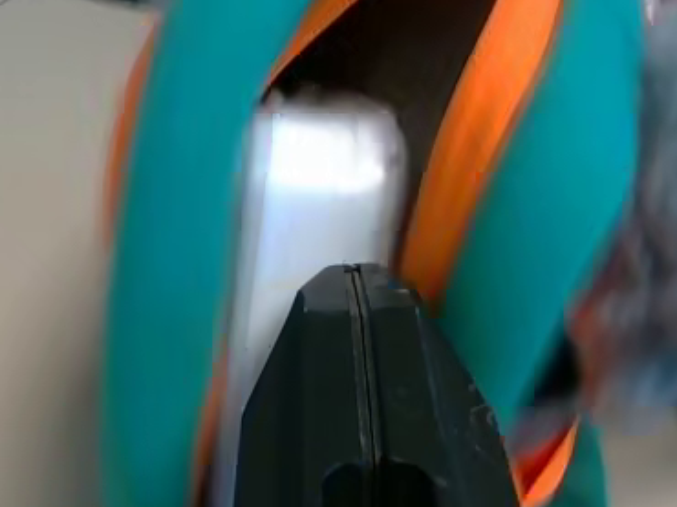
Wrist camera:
Please tell me the depth of the spot at <599, 32> as seen from the camera.
1. 2.9 inches
2. 1.8 inches
3. 4.7 inches
4. 7.5 inches
=> 3
Please tell me the depth of the spot at <623, 28> as seen from the camera.
1. 10.5 inches
2. 1.0 inches
3. 4.8 inches
4. 2.2 inches
=> 3
Please tell me the depth of the spot at <421, 502> as seen from the camera.
1. 4.8 inches
2. 2.9 inches
=> 2
Please tell me the depth of the spot at <218, 44> as seen from the camera.
1. 5.1 inches
2. 1.1 inches
3. 1.9 inches
4. 3.1 inches
=> 1
Please tell me the depth of the spot at <143, 454> as seen from the camera.
1. 10.9 inches
2. 23.4 inches
3. 50.2 inches
4. 5.1 inches
=> 4
Please tell me the depth of the spot at <467, 226> as seen from the camera.
1. 8.5 inches
2. 4.4 inches
=> 2
Checking: how far is the spot at <2, 161> from my camera right now?
1. 32.8 inches
2. 63.2 inches
3. 17.0 inches
4. 121.8 inches
=> 3
